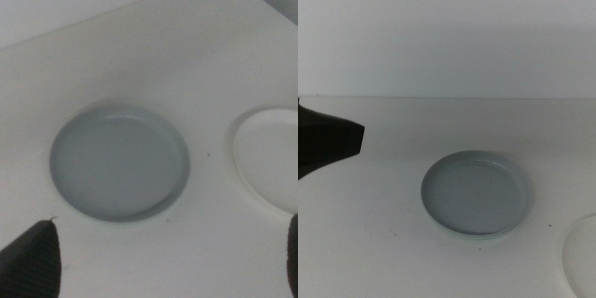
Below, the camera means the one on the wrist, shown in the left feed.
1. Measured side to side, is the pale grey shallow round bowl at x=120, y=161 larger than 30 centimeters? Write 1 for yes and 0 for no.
0
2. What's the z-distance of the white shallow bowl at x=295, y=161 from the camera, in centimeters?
57.4 centimeters
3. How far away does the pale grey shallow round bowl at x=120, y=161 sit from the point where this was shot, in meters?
0.533 meters
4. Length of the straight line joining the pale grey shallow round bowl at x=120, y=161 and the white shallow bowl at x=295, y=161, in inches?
10.4 inches
